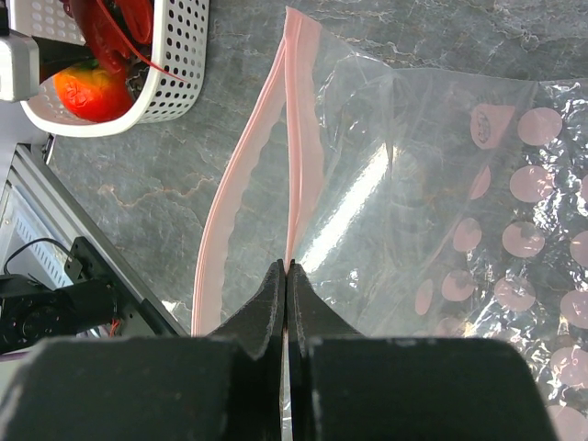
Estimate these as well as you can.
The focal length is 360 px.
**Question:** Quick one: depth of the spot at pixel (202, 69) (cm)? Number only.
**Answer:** 37.5

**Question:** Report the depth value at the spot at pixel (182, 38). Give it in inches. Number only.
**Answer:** 13.0

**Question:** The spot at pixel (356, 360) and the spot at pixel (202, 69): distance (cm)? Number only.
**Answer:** 39.6

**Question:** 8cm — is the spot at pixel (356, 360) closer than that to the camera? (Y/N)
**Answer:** Y

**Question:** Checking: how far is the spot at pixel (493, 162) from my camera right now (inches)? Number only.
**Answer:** 10.5

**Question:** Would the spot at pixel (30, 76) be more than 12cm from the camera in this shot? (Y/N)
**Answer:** Y

